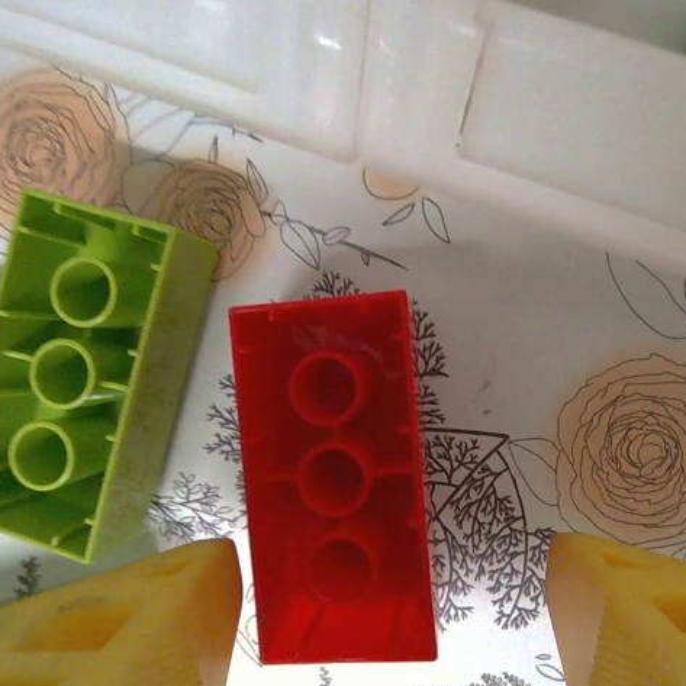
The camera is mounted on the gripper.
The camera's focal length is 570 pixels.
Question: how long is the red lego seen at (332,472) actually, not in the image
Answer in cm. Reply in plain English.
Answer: I'd say 7 cm.

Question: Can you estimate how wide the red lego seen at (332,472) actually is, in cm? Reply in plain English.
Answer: That'd be about 3 cm.

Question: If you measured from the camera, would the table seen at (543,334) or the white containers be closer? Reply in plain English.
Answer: The white containers are nearer the lens.

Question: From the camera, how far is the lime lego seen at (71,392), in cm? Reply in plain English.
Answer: The camera is 11 cm from the lime lego seen at (71,392).

